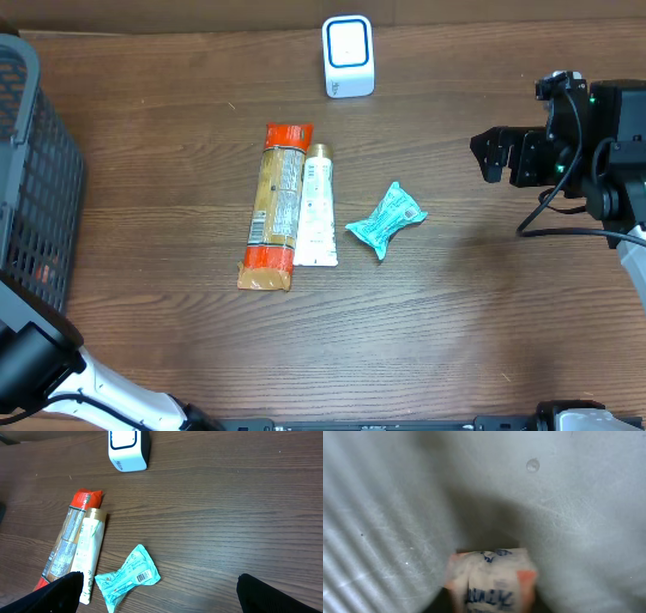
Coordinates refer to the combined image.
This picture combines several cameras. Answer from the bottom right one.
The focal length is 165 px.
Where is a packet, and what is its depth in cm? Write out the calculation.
Location: (489, 577)
Opposite edges: (445, 580), (536, 580)
Apparent span = 536 - 445 = 91 px
Physical span ≈ 4.7 cm
Depth = focal length * physical span / apparent span = 165 * 4.7 / 91 = 8.5 cm
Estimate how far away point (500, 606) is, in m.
0.077
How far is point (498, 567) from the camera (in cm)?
8.4
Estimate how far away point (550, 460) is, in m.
0.091
